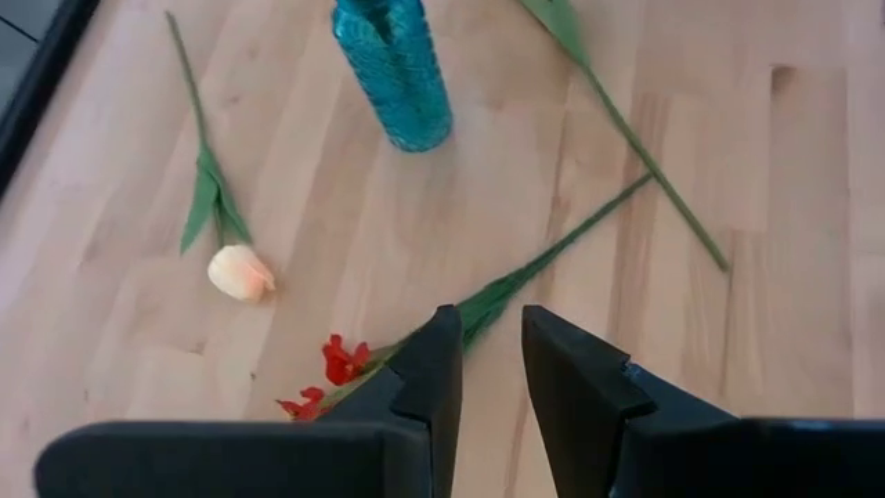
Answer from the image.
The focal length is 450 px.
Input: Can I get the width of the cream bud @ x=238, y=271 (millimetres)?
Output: 46 millimetres
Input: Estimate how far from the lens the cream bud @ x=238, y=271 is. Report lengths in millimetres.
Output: 319 millimetres
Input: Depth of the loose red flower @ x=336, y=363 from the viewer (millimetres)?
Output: 298 millimetres
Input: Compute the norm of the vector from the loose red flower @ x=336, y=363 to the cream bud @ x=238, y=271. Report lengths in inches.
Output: 3.9 inches
